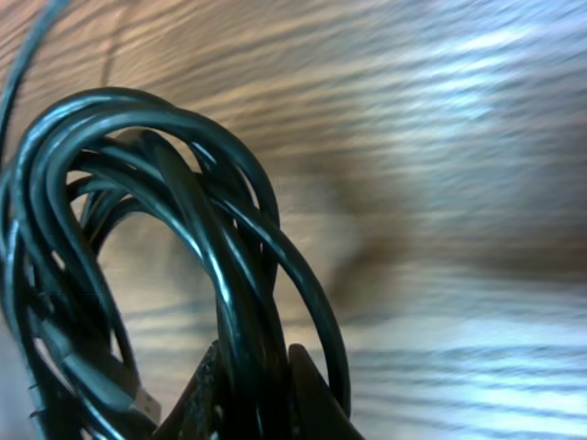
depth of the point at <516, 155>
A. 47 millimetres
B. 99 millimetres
B
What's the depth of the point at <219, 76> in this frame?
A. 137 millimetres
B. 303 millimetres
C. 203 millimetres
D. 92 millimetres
A
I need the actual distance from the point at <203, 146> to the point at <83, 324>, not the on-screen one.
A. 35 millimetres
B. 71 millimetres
B
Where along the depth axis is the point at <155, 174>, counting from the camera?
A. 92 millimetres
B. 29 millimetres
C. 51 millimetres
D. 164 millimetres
A
